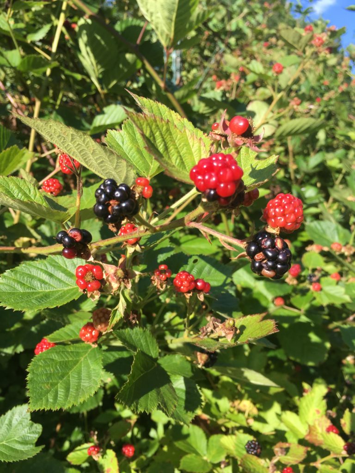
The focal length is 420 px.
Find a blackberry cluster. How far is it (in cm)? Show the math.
Location: (269, 255)
Endpoints: (254, 235), (283, 275)
Apparent span = sqrt((283 - 254)**2 + (275 - 235)**2) = 49 px
Physical span ~ 2.1 cm
Distance = focal length * physical span / apparent span = 420 * 2.1 / 49 = 18.0 cm
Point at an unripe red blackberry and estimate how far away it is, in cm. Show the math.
Location: (284, 212)
Endpoints: (263, 212), (302, 213)
Apparent span = sqrt((302 - 263)**2 + (213 - 212)**2) = 39 px
Physical span ~ 1.8 cm
Distance = focal length * physical span / apparent span = 420 * 1.8 / 39 = 19.4 cm
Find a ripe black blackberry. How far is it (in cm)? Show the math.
Location: (114, 202)
Endpoints: (100, 184), (127, 216)
Apparent span = sqrt((127 - 100)**2 + (216 - 184)**2) = 42 px
Physical span ~ 1.7 cm
Distance = focal length * physical span / apparent span = 420 * 1.7 / 42 = 17.0 cm
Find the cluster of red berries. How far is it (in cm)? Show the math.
Location: (218, 178)
Endpoints: (198, 162), (243, 197)
Apparent span = sqrt((243 - 198)**2 + (197 - 162)**2) = 57 px
Physical span ~ 2.1 cm
Distance = focal length * physical span / apparent span = 420 * 2.1 / 57 = 15.5 cm
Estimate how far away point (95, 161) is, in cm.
18.4
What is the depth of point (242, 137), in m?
0.189
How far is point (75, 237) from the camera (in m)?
0.191
